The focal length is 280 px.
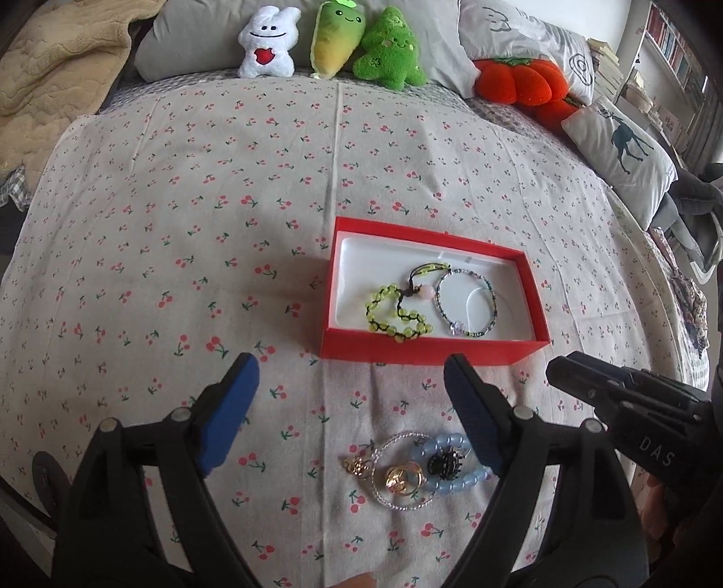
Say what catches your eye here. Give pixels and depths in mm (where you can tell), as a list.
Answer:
- thin dark-beaded bracelet (465, 300)
- cherry-print sheet (180, 226): 234 mm

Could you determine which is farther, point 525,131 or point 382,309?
point 525,131

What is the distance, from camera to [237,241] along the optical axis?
23.6 centimetres

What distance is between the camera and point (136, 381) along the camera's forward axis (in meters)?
0.156

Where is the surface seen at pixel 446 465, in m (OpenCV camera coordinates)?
(0.073, 0.135, 0.166)

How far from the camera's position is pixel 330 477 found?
15.4cm

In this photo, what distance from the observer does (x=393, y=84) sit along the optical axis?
1.522ft

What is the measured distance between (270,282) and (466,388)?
6.79 inches

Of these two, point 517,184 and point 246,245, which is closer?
point 246,245

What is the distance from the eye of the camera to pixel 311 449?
16.2 centimetres

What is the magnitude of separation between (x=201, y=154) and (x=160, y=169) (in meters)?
0.057

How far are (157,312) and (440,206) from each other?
0.988 feet

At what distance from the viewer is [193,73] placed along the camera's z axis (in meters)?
0.454

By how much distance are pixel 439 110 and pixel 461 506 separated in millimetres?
525

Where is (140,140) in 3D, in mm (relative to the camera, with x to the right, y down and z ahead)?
(-309, -213, 283)

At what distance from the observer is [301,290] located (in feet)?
0.737

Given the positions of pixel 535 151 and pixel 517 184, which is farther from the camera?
pixel 535 151

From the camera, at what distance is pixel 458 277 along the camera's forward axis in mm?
218
